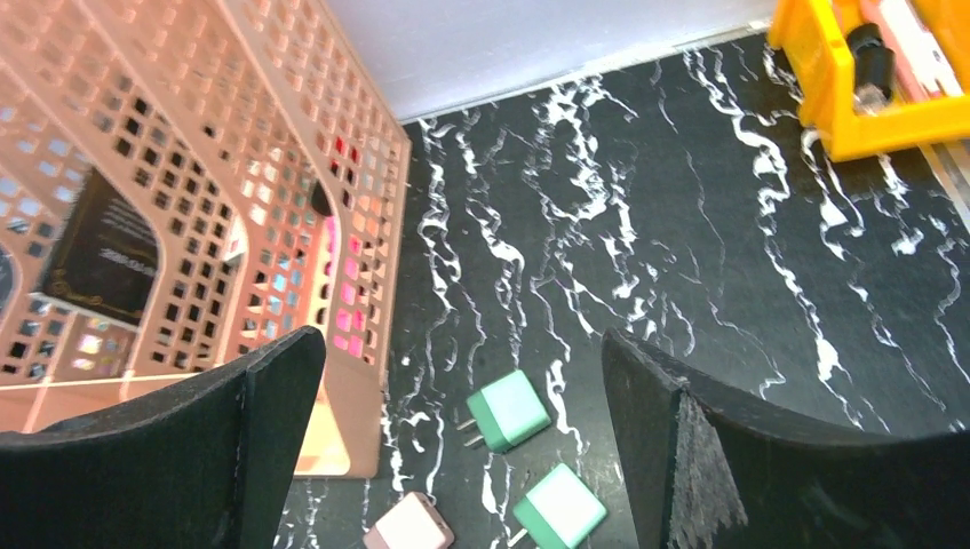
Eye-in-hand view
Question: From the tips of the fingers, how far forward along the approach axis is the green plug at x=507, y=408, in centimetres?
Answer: 6.6

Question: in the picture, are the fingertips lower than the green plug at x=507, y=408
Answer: no

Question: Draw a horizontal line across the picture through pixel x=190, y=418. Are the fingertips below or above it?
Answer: above

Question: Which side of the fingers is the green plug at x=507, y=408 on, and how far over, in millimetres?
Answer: right 23

